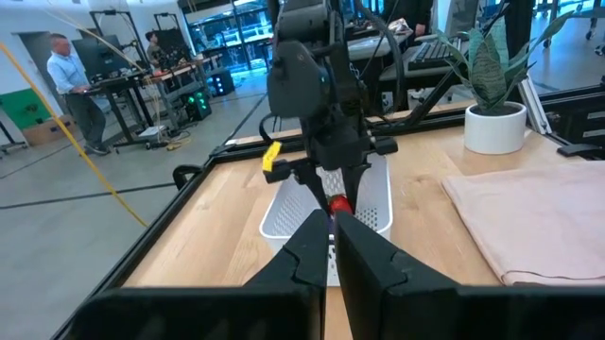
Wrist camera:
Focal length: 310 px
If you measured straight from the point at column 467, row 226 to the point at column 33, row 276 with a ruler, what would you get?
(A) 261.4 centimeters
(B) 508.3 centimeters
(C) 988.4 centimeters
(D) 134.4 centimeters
(A) 261.4 centimeters
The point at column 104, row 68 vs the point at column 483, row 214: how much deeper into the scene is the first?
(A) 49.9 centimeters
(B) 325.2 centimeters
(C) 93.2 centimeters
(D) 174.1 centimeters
(B) 325.2 centimeters
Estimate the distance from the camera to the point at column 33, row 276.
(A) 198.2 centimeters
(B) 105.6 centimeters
(A) 198.2 centimeters
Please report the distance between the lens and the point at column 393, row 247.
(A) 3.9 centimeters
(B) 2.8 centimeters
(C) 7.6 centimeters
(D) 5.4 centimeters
(C) 7.6 centimeters
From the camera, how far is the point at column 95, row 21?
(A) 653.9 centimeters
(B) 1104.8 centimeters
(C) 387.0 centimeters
(C) 387.0 centimeters
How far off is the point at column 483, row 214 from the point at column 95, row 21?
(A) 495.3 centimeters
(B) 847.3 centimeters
(A) 495.3 centimeters
